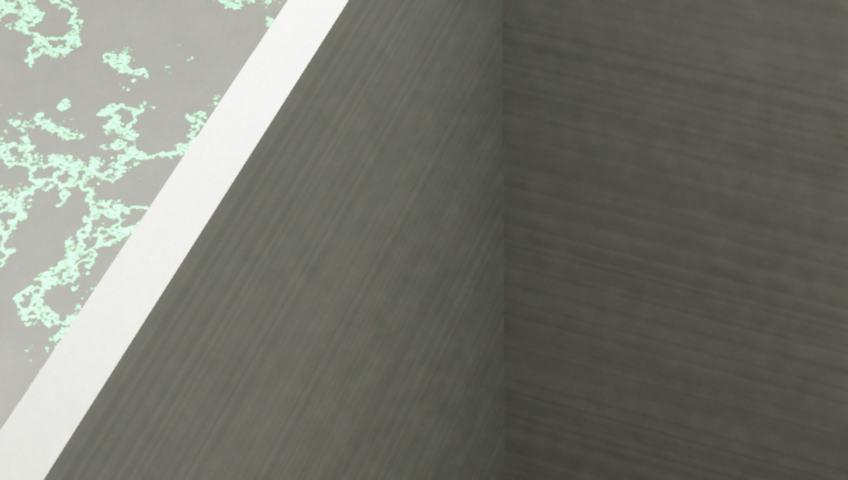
1. In this picture, how far from the camera is the surface at (745, 396)?
A: 27.2cm
B: 41.6cm
C: 11.6cm
D: 17.7cm
B: 41.6cm
2. Next: the surface at (467, 348) or the surface at (313, 333), which is closer to the camera?
A: the surface at (313, 333)
B: the surface at (467, 348)
A: the surface at (313, 333)
3. Can you tell if the surface at (507, 80) is more than 22cm away from the camera?
A: Yes
B: No
A: Yes
4. Is the camera more than 20cm away from the surface at (490, 165)?
A: No
B: Yes
B: Yes
5. From the camera, how far is the surface at (809, 305)?
A: 20.8cm
B: 72.9cm
C: 39.0cm
D: 136.3cm
C: 39.0cm
6. If I'm looking through this camera, how far away is the surface at (742, 352)?
A: 9.3cm
B: 24.9cm
C: 40.7cm
D: 15.2cm
C: 40.7cm
